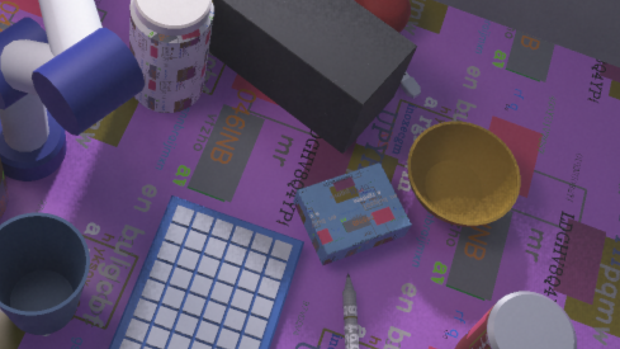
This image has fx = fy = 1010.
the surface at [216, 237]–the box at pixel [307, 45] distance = 195 mm.
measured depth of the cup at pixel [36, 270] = 889 mm.
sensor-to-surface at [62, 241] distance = 844 mm.
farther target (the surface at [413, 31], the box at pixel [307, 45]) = The surface at [413, 31].
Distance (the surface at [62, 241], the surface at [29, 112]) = 113 mm.
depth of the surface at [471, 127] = 991 mm.
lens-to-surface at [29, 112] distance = 845 mm.
